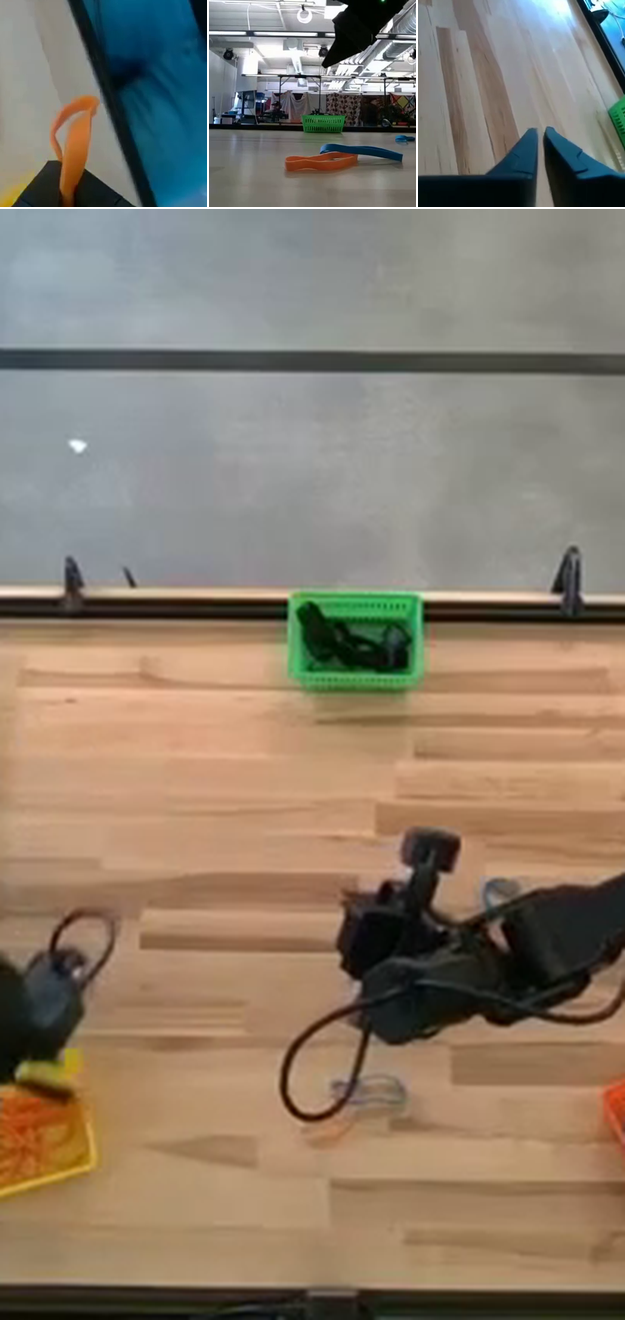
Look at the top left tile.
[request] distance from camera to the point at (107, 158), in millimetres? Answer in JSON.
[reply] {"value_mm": 292}
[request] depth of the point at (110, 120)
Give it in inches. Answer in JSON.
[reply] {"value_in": 12.2}
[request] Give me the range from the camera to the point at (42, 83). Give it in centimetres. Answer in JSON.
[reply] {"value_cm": 27.4}
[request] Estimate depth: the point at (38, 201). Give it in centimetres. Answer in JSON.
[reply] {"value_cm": 6.8}
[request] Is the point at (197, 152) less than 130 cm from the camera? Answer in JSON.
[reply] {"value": true}
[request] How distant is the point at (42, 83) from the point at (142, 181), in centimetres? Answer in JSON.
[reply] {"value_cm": 14.0}
